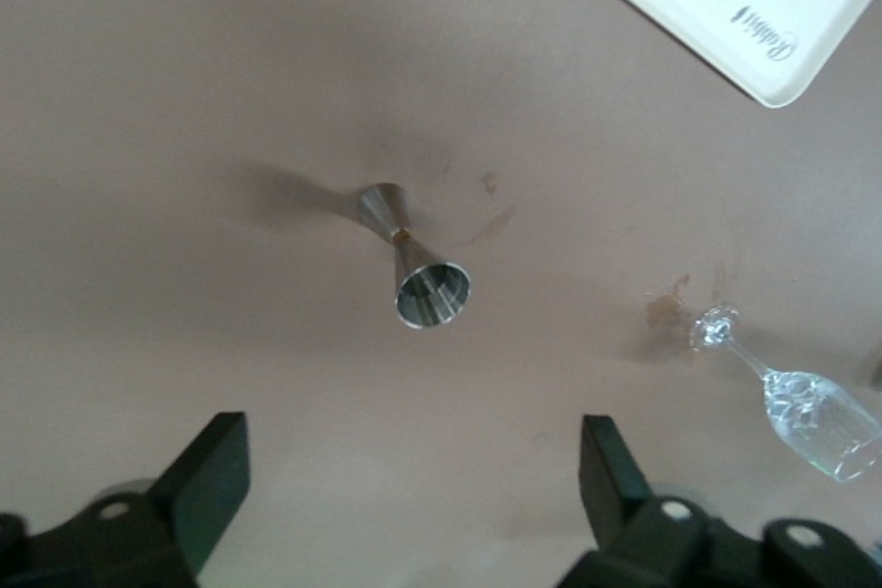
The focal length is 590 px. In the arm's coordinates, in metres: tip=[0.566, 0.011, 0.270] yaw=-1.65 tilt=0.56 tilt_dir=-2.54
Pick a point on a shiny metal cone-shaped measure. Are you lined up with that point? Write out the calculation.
Shiny metal cone-shaped measure: at (431, 283)
Going straight down, the gripper lands at: (277, 133)
Error right in the image ≈ 0.067 m
Error up in the image ≈ -0.073 m
Image right, in the arm's axes = (cos(yaw), sin(yaw)) = (cos(-1.65), sin(-1.65)) = (-0.079, -0.997)
Image up, in the arm's axes = (-sin(yaw), cos(yaw)) = (0.997, -0.079)
Move = error right × image right + error up × image up = 0.067 × (-0.079, -0.997) + (-0.073) × (0.997, -0.079) = (-0.078, -0.061) m
New position = tip + move = (0.566, 0.011) + (-0.078, -0.061) = (0.488, -0.050) m
Distance to move = √((-0.078)² + (-0.061)²) = 0.099 m
Lined up (within 0.02 m)? 0.099 ≥ 0.02, so no
